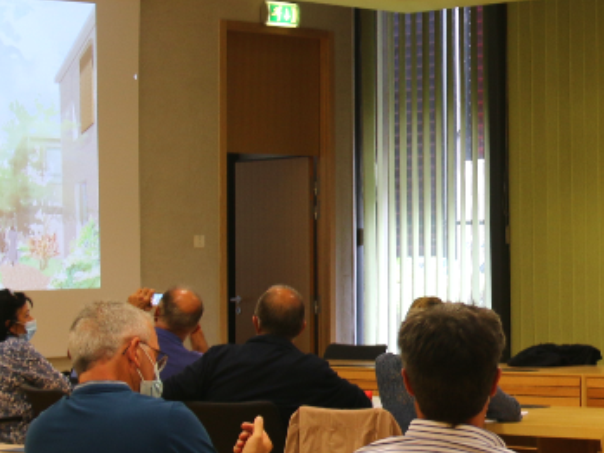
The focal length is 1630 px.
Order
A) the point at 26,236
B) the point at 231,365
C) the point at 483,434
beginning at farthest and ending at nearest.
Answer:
1. the point at 26,236
2. the point at 231,365
3. the point at 483,434

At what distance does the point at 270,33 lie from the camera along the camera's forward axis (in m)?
11.6

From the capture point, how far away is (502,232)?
438 inches

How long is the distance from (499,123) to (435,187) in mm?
702

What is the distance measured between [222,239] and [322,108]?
1.35 m

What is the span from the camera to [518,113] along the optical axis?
11.1 metres

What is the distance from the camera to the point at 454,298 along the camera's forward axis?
1143cm

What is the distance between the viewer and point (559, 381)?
782cm

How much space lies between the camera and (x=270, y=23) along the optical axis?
11.3 m

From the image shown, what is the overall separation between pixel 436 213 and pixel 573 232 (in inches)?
44.8

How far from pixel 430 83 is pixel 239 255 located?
1.88 metres

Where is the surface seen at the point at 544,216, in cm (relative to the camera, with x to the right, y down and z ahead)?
(163, -6, 1092)

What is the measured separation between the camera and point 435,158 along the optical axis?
1151 centimetres

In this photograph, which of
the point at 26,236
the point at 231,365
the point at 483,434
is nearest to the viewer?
the point at 483,434

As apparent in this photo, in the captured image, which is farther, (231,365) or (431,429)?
(231,365)

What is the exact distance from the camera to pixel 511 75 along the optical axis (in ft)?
36.5

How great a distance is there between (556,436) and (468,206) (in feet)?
19.1

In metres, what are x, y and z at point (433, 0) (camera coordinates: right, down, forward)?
(0.84, -1.45, 10.44)

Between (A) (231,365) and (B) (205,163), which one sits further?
(B) (205,163)

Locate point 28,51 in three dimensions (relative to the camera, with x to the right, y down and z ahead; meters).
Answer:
(-1.67, -1.07, 10.15)

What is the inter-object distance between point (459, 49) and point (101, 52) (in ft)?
8.25

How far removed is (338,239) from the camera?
11.9 metres
